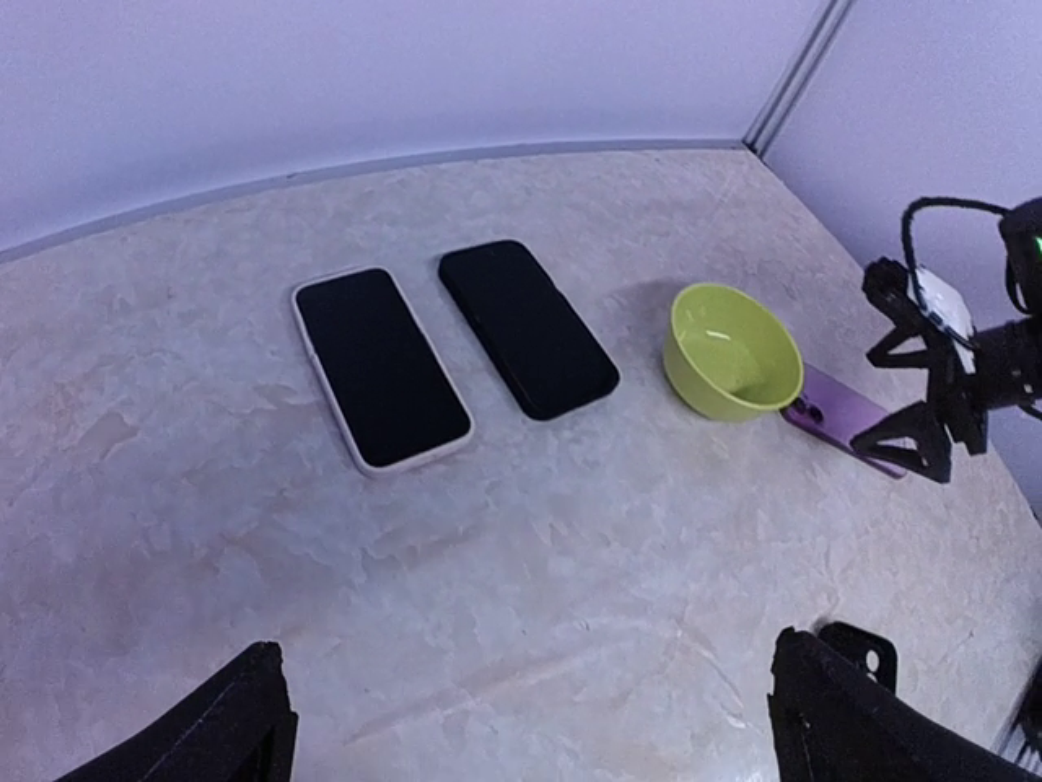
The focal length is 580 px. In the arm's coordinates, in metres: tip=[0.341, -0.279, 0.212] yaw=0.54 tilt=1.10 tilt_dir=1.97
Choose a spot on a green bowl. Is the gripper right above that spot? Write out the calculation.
Green bowl: at (733, 357)
Where the gripper would land: (425, 725)
Offset right in the image ≈ 0.222 m
Offset up in the image ≈ 0.261 m
Image right, in the arm's axes = (cos(yaw), sin(yaw)) = (cos(0.54), sin(0.54)) = (0.858, 0.514)
Image up, in the arm's axes = (-sin(yaw), cos(yaw)) = (-0.514, 0.858)
Move = offset right · image right + offset up · image up = 0.222 · (0.858, 0.514) + 0.261 · (-0.514, 0.858) = (0.056, 0.338) m
Target = tip + move = (0.341, -0.279) + (0.056, 0.338) = (0.397, 0.059) m
Length of the move = √(0.056² + 0.338²) = 0.343 m
Lined up (within 0.02 m)? 0.343 ≥ 0.02, so no
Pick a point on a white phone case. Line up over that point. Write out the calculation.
White phone case: at (458, 443)
Where the gripper would land: (425, 725)
Offset right in the image ≈ 0.010 m
Offset up in the image ≈ 0.161 m
Image right, in the arm's axes = (cos(yaw), sin(yaw)) = (cos(0.54), sin(0.54)) = (0.858, 0.514)
Image up, in the arm's axes = (-sin(yaw), cos(yaw)) = (-0.514, 0.858)
Move = offset right · image right + offset up · image up = 0.010 · (0.858, 0.514) + 0.161 · (-0.514, 0.858) = (-0.074, 0.143) m
Target = tip + move = (0.341, -0.279) + (-0.074, 0.143) = (0.267, -0.136) m
Length of the move = √((-0.074)² + 0.143²) = 0.161 m
Lined up already (within 0.02 m)? 0.161 ≥ 0.02, so no
